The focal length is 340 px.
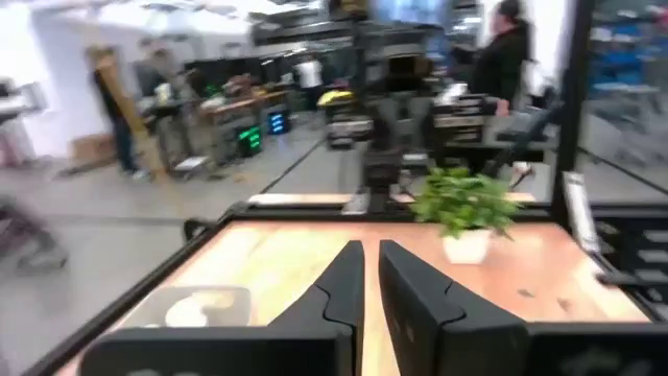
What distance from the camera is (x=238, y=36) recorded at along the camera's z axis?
208.45 inches

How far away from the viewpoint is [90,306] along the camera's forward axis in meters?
2.020

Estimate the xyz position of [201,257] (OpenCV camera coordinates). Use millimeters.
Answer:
(-270, 132, 675)

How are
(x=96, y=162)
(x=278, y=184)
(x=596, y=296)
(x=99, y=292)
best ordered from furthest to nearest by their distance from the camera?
(x=96, y=162)
(x=278, y=184)
(x=99, y=292)
(x=596, y=296)

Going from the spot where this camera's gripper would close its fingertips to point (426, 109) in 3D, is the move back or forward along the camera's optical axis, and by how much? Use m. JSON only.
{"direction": "forward", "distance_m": 0.266}

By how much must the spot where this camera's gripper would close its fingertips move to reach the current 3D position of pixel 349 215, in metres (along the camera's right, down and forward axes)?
(0.018, 0.035, 0.660)

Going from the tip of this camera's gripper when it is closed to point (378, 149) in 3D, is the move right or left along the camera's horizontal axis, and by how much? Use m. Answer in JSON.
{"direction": "right", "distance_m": 0.039}

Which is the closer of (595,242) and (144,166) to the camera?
(595,242)

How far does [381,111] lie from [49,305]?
2616 millimetres

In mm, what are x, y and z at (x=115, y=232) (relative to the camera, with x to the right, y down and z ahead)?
(-2012, 370, 3045)

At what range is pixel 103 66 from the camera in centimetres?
426.5

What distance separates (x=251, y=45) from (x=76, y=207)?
336.0cm

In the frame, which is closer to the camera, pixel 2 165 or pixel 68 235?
pixel 68 235

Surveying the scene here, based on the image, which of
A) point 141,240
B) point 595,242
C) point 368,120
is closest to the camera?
point 368,120

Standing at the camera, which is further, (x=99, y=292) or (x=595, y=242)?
(x=99, y=292)

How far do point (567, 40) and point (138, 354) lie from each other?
748 mm

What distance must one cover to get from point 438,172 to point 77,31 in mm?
6233

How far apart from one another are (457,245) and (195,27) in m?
5.748

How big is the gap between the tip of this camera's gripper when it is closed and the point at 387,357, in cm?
34.9

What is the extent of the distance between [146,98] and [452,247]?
4.751 metres

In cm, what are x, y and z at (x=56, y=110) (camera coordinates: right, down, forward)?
(-430.3, -125.2, 513.6)

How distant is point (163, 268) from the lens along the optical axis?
0.618 metres

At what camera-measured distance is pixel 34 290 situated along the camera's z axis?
223.7 centimetres

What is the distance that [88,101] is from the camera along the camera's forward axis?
5.177 metres

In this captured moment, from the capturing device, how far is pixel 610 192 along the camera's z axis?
2.722m

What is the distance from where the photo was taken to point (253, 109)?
215.70 inches

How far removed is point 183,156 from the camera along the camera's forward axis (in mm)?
4774
